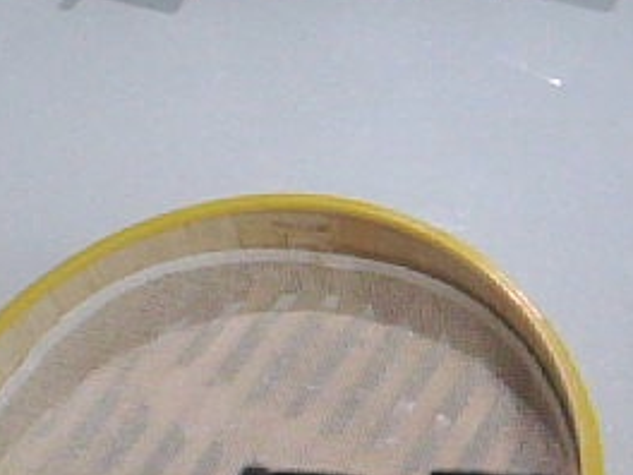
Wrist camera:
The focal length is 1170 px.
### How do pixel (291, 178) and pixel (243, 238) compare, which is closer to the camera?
Pixel (243, 238)

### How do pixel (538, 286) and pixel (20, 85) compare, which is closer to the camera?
Pixel (538, 286)

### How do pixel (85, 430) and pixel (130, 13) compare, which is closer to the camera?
Pixel (85, 430)

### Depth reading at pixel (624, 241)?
470 mm

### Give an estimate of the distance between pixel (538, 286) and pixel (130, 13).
253 mm

